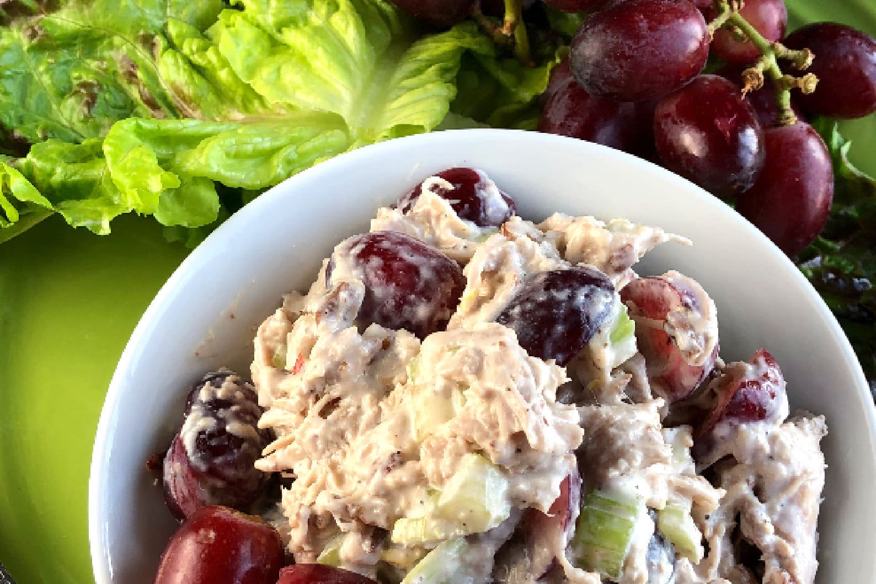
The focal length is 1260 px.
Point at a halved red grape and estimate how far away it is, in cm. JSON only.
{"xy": [217, 448], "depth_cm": 20.1}
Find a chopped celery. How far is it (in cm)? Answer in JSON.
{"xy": [459, 505], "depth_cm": 17.8}
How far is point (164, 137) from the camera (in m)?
0.234
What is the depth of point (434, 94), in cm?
24.2
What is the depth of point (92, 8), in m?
0.239
